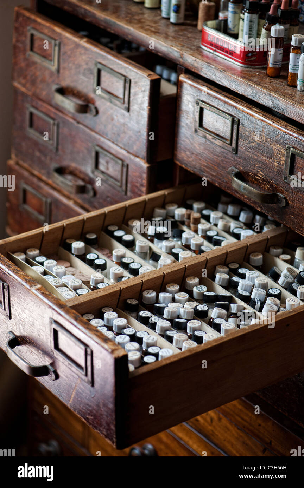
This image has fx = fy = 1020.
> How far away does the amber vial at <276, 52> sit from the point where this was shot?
~121 cm
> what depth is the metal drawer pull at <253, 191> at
~122 cm
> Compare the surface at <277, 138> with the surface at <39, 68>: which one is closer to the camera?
the surface at <277, 138>
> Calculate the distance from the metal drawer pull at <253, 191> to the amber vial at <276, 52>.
~17 cm
